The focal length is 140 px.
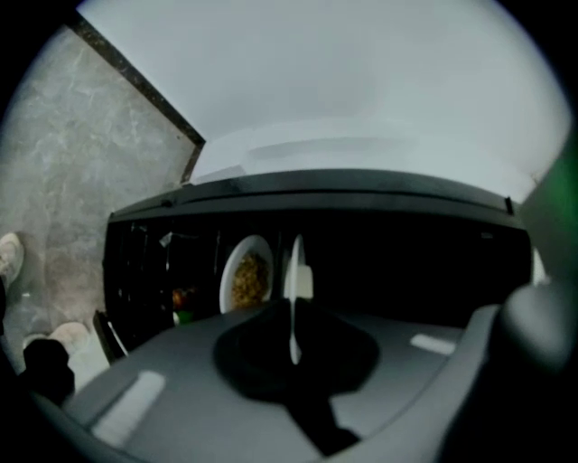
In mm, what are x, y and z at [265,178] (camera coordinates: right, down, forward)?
(-19, -41, 101)

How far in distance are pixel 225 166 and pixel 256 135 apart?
8.19 inches

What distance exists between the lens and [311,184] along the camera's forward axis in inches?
3.64

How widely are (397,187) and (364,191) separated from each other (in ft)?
0.086

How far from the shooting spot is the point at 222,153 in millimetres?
543

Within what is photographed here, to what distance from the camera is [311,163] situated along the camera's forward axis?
0.514 meters

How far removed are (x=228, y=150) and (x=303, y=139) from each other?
345 mm

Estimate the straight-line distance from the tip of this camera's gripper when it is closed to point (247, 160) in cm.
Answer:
58.5

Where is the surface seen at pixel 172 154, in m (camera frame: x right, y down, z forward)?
(-0.594, -0.386, 0.500)

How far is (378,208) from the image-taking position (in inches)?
3.18

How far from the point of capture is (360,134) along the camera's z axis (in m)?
0.433

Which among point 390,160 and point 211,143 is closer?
point 390,160

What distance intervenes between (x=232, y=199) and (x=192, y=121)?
2.495 feet

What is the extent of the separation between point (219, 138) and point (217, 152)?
0.350 ft

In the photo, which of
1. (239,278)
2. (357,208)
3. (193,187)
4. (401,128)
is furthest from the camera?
(401,128)

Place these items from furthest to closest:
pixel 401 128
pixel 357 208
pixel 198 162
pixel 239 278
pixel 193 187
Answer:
1. pixel 198 162
2. pixel 401 128
3. pixel 239 278
4. pixel 193 187
5. pixel 357 208

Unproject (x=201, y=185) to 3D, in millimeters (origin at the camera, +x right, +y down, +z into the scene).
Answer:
(-88, -45, 118)

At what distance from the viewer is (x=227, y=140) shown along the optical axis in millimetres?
562

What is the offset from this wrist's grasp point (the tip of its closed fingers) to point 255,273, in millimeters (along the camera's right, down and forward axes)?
(-56, 5, 68)

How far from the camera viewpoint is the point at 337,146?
0.479 m

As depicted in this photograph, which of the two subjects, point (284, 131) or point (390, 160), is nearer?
point (390, 160)

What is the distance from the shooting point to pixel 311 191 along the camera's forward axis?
0.092m

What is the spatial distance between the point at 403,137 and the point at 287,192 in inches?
26.32

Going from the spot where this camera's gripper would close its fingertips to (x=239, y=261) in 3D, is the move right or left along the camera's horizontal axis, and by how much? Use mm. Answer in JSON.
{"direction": "left", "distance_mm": 70}

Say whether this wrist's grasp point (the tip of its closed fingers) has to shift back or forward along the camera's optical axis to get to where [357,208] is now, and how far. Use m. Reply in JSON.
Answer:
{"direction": "back", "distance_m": 0.026}

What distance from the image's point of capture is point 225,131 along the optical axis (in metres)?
0.557

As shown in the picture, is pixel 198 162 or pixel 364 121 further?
pixel 198 162
